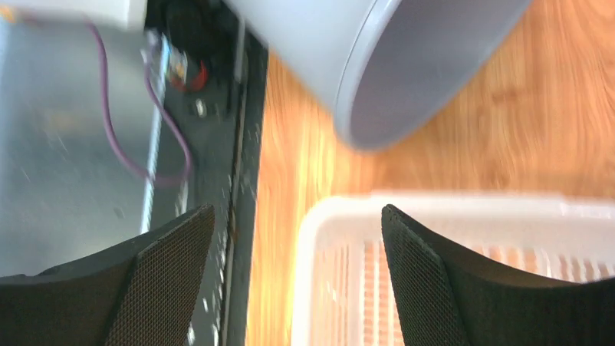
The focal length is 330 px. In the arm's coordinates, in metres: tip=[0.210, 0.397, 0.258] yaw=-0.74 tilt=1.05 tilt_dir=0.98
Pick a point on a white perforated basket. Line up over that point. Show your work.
White perforated basket: at (564, 239)
Spot straight below the gripper: (342, 217)
Error right in the image ≈ 0.185 m
Error up in the image ≈ -0.018 m
Image right, in the arm's axes = (cos(yaw), sin(yaw)) = (cos(-0.74), sin(-0.74)) = (0.738, -0.674)
Image up, in the arm's axes = (-sin(yaw), cos(yaw)) = (0.674, 0.738)
Move = error right · image right + error up · image up = 0.185 · (0.738, -0.674) + (-0.018) · (0.674, 0.738) = (0.124, -0.138) m
Goal = tip + move = (0.210, 0.397) + (0.124, -0.138) = (0.334, 0.259) m
Length of the move = √(0.124² + (-0.138)²) = 0.186 m
Lined up before the move (within 0.02 m)? 0.186 ≥ 0.02, so no
